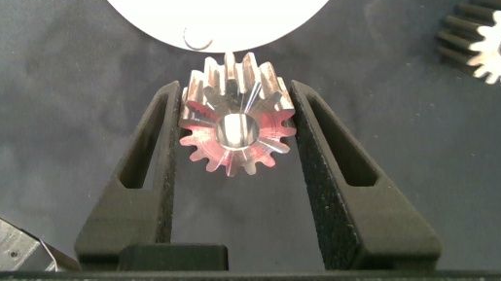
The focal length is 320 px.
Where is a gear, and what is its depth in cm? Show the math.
Pixel: (237, 111)
Endpoints: (233, 55), (239, 166)
Span in the image = sqrt((239 - 233)^2 + (166 - 55)^2) = 111 px
Real span: about 4.0 cm
Distance from the camera = focal length * real span / span in the image = 320 * 4.0 / 111 = 11.5 cm
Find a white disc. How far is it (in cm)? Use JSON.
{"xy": [223, 7], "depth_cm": 15.9}
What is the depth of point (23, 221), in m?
0.239
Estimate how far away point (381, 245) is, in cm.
6.2
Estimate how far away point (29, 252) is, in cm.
33.5
